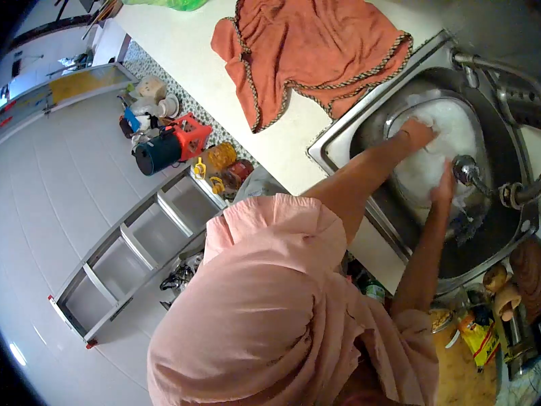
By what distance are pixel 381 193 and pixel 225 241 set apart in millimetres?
447

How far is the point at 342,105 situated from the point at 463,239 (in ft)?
1.816

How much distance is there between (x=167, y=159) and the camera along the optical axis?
1174 mm

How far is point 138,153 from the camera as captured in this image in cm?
109.4

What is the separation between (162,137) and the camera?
3.684 feet

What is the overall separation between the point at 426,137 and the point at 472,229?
0.344 meters

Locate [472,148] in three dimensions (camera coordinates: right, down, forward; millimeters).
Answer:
(474, -127, 302)

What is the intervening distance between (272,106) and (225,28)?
0.673ft

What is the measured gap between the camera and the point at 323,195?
9.56 inches

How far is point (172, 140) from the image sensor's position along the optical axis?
118.2 centimetres

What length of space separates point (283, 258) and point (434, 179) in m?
0.457

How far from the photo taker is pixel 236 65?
0.335m

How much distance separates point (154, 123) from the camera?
133.9 cm

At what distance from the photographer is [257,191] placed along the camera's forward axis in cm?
59.0

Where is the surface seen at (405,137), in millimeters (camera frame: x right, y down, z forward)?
(278, -137, 351)

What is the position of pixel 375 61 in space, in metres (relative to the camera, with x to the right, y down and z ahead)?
(0.167, -0.233, 0.251)

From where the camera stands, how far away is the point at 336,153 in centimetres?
37.6
